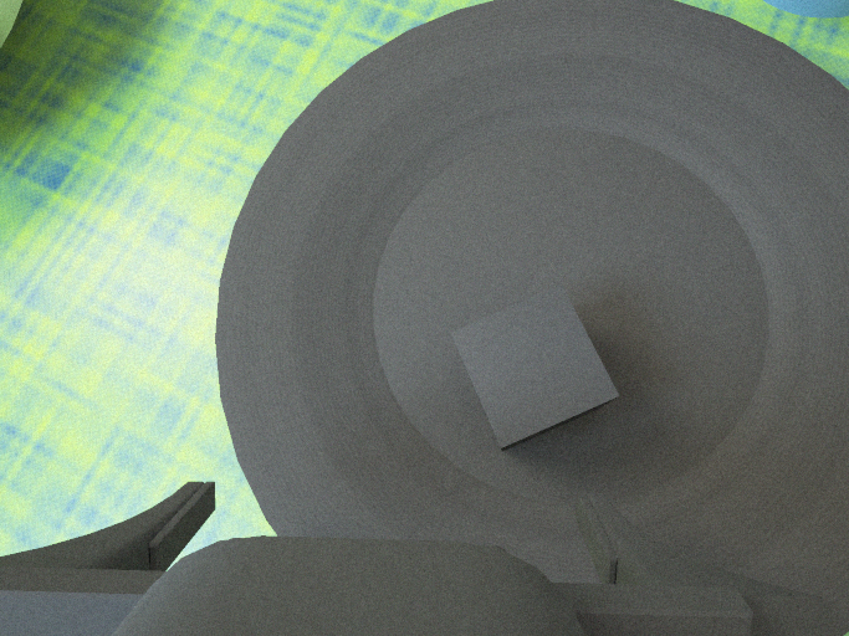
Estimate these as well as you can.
The sideways and vertical offset from the gripper's axis to the plate near [661, 254] is 3.0 inches to the right and 2.0 inches up.
Lining the jaws up with the block requires a translation of 1.3 inches to the right and 1.0 inches up.
In its own frame, the gripper should go toward point [792, 406] by 4.1 inches to the right and 0.5 inches up.
To grasp point [98, 427], the jaws have to slide left.
From where the picture was taken, the plate near [661, 254] is about 6.6 inches away.
